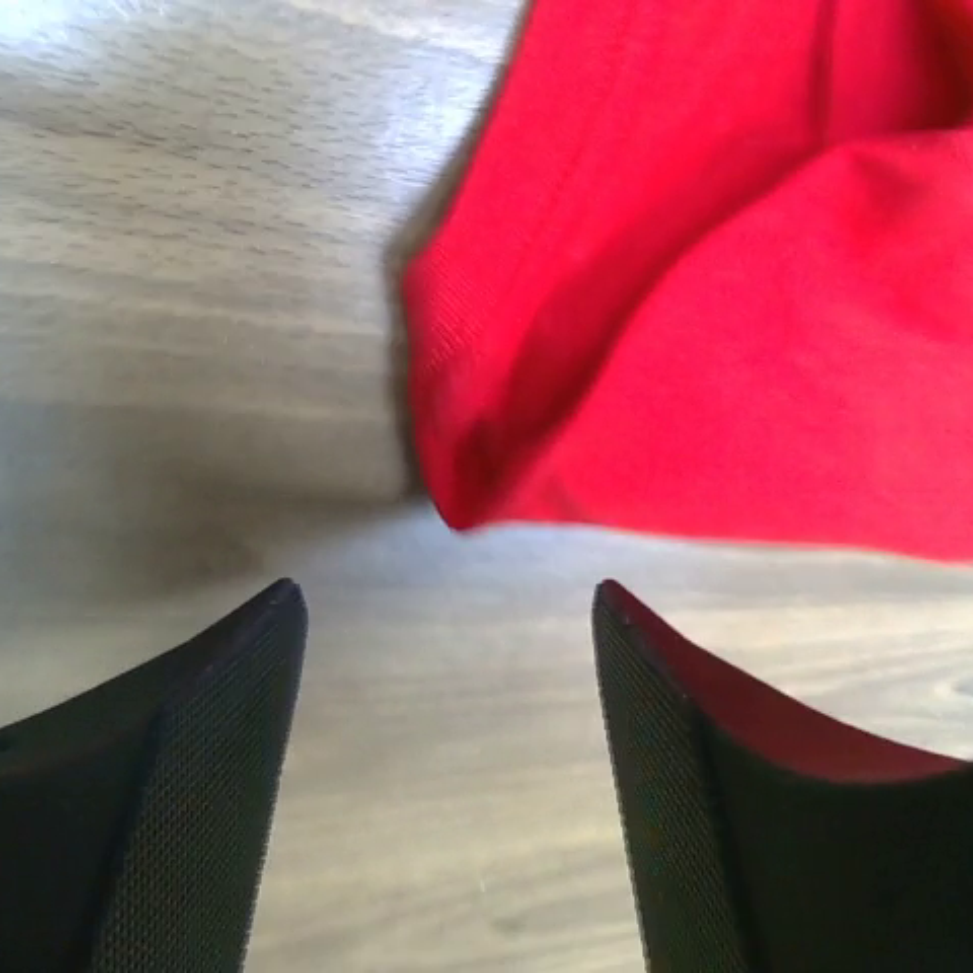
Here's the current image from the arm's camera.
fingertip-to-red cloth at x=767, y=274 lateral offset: 7.0 cm right
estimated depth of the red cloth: 17.2 cm
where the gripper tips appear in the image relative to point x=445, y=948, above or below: above
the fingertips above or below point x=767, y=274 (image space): below
